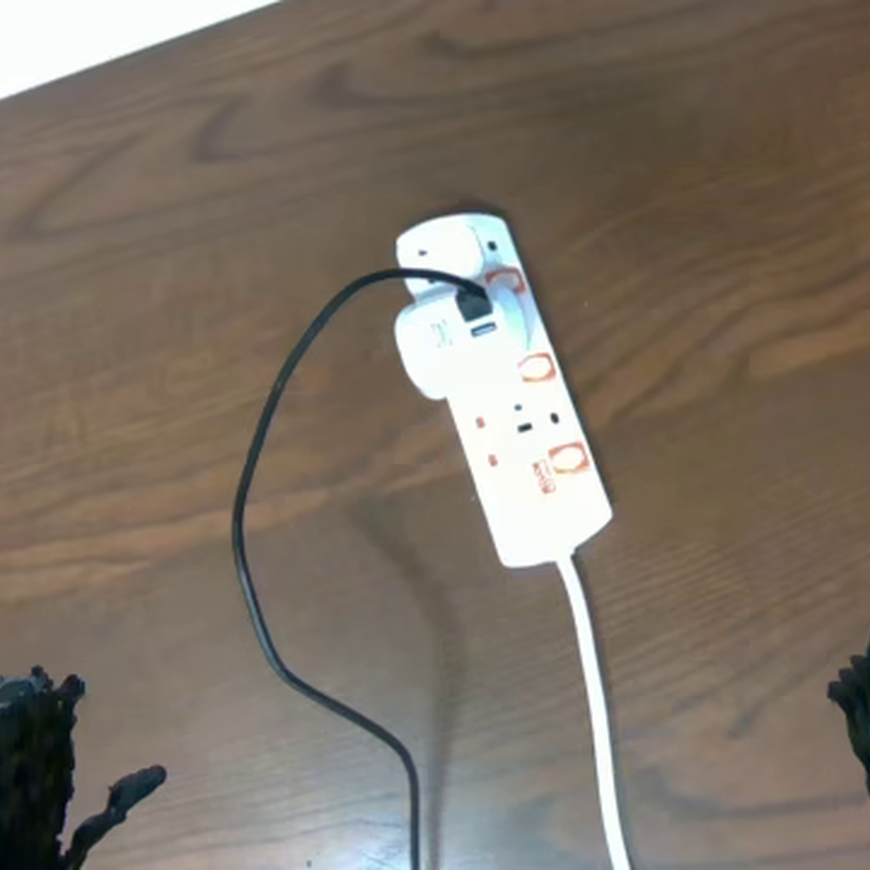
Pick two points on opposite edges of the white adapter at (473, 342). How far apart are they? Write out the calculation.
Physical size ≈ 20.7 cm
Edges: (428, 221), (555, 560)
Size in pixels = √((555 - 428)² + (560 - 221)²) = 362 px
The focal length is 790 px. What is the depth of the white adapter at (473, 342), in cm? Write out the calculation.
Depth = focal length · physical size / size in pixels = 790 · 20.7 / 362 = 45.2 cm
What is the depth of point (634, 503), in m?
0.442
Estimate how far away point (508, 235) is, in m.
0.483
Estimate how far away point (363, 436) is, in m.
0.468
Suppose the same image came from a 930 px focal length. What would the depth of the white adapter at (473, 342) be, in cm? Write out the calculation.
Depth = focal length · physical size / size in pixels = 930 · 20.7 / 362 = 53.2 cm
